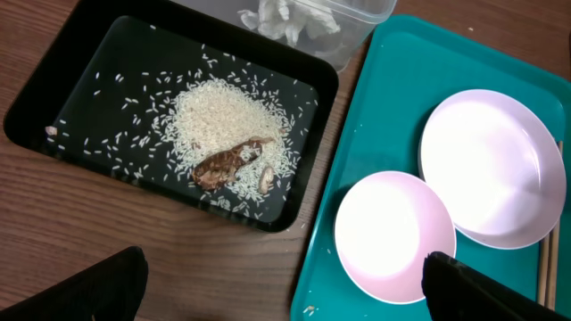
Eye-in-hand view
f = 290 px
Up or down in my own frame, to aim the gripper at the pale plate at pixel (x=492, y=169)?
The gripper should go down.

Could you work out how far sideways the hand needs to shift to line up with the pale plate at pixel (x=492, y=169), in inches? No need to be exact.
10 in right, roughly.

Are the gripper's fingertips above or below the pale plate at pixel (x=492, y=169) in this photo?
In the photo, the gripper's fingertips are below the pale plate at pixel (x=492, y=169).

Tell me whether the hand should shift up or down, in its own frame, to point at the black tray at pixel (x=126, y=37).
The gripper should go up.

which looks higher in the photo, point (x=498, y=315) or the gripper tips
In the photo, the gripper tips appear higher than point (x=498, y=315).

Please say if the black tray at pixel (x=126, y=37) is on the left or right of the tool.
I'm going with left.

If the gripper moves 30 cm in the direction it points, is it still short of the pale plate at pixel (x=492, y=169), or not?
No

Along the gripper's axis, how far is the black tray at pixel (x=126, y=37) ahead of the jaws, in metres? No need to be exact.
Roughly 0.27 m ahead of the tips.

